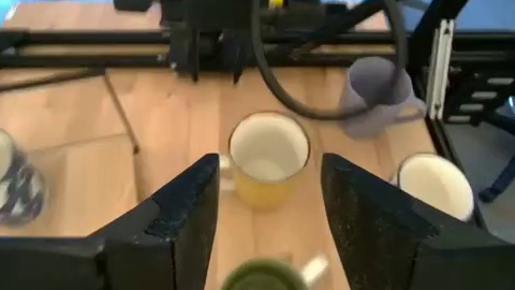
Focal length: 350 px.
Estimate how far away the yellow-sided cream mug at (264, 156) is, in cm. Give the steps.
Real size ≈ 11.8 cm
Edge pixels: (241, 199), (286, 116)
Apparent size = √((286 − 241)² + (199 − 116)²) = 94 px
Depth = focal length × real size / apparent size = 350 × 11.8 / 94 = 43.9 cm
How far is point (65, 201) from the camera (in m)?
0.42
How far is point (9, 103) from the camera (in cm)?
55.5
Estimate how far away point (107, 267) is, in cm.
3.6
